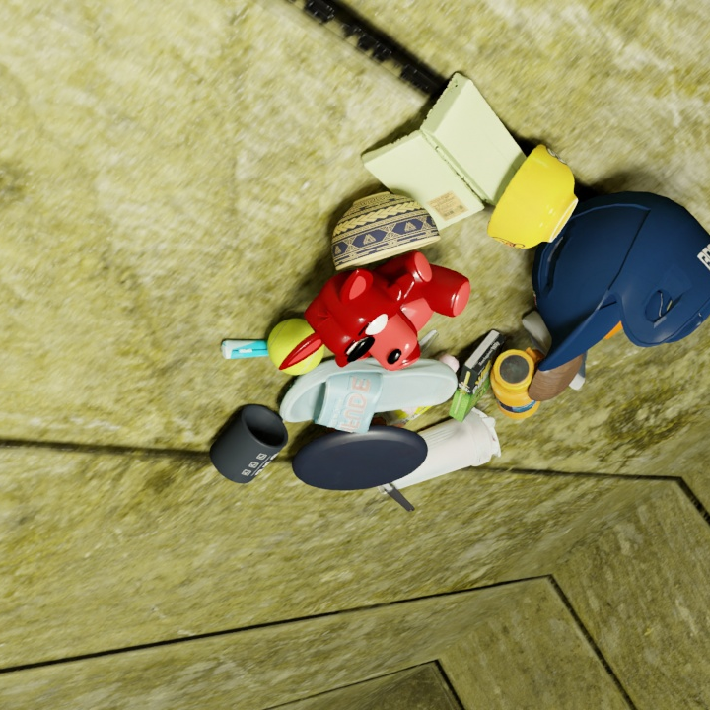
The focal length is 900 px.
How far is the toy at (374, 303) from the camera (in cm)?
100.1
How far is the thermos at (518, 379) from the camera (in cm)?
141.5
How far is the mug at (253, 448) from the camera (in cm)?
118.3
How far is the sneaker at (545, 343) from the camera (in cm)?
142.2
